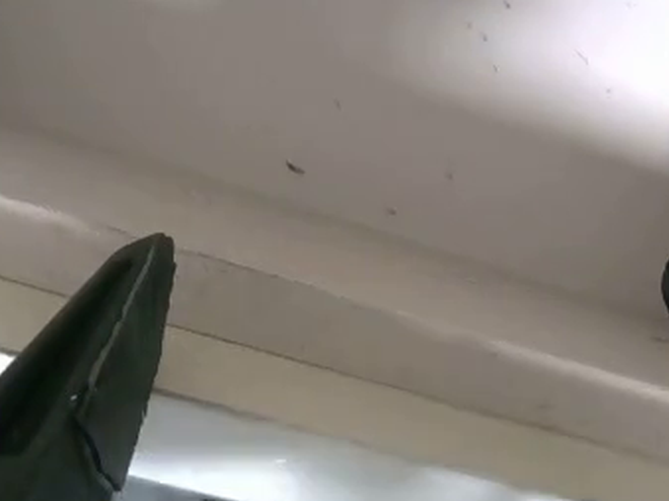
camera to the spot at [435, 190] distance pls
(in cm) about 28.2 centimetres
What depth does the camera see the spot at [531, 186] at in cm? about 28.3 centimetres
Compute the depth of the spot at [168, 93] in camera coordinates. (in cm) about 27.3 centimetres
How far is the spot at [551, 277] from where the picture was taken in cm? about 28.8 centimetres
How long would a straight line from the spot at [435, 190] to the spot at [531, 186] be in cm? about 4.4 centimetres
